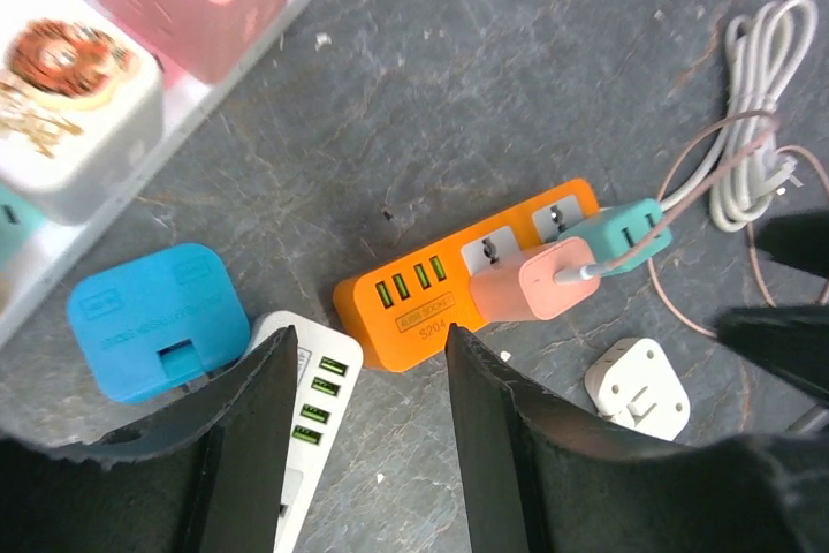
### Sweeping the pink cube seen at (200, 31) farther from the teal plug seen at (621, 225): fingers go on which side of the pink cube seen at (200, 31), right or left, in the camera view?
right

### Suppose a radar at the camera lens pinged once. Would the echo off the pink cube seen at (200, 31) arrive after the echo off the white adapter seen at (634, 386)?
no

### Reading the picture like a line of English text, which of the teal plug seen at (621, 225) or the pink cube seen at (200, 31) would you reach last?
the teal plug

### If you set aside whichever of the pink cube seen at (200, 31) and the white adapter seen at (634, 386) is farther from the camera, is the pink cube seen at (200, 31) what remains?
yes

